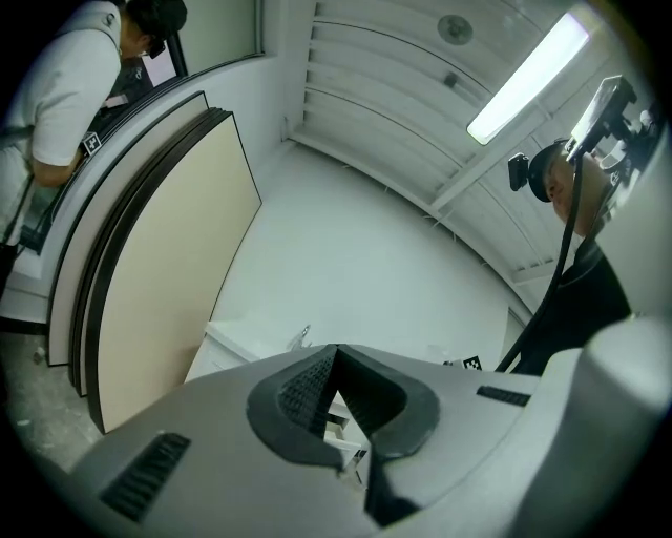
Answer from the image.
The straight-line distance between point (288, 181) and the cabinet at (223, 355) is 174 cm.
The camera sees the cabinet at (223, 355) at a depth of 69 cm.
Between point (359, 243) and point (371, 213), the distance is 42 cm.
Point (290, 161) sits 173 cm from the camera.
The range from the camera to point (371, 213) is 173 cm.
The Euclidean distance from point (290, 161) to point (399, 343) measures 239 cm.
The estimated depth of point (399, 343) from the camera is 141 cm.
